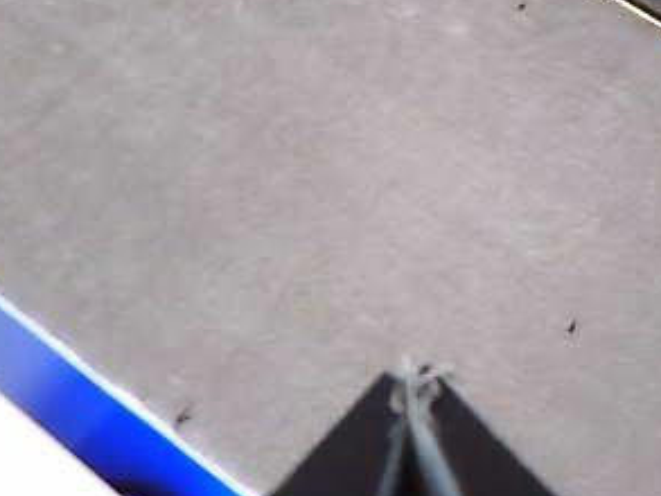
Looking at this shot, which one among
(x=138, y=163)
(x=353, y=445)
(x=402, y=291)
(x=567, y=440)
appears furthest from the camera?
(x=138, y=163)

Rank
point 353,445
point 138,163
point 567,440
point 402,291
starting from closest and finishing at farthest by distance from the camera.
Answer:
point 353,445, point 567,440, point 402,291, point 138,163

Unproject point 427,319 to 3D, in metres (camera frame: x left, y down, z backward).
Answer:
(-0.041, 0.030, -0.427)

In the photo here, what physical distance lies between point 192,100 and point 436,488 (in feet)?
1.291

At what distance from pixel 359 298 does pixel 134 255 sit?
0.100 meters

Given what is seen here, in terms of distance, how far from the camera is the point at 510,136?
45.6 cm

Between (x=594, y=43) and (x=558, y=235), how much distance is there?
102 mm

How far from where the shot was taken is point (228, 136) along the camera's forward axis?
0.469m

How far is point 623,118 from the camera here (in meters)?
0.454

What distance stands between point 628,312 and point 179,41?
24.5 centimetres

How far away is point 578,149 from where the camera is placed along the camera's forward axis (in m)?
0.450

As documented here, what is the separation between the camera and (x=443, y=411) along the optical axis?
0.118 metres

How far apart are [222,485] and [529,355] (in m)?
0.133

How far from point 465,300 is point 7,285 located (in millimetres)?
195

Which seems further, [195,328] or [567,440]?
[195,328]

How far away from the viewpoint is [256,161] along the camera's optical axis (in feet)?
1.518

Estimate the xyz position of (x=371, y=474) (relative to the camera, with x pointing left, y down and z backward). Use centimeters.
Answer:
(-0.4, 2.2, -10.1)

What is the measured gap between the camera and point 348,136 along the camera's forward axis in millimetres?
464

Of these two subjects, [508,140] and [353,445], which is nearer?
[353,445]

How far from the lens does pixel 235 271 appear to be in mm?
443

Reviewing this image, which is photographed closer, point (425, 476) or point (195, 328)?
point (425, 476)

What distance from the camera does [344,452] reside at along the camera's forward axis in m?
0.106

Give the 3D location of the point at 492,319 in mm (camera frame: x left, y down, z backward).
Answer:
(-68, 30, -424)
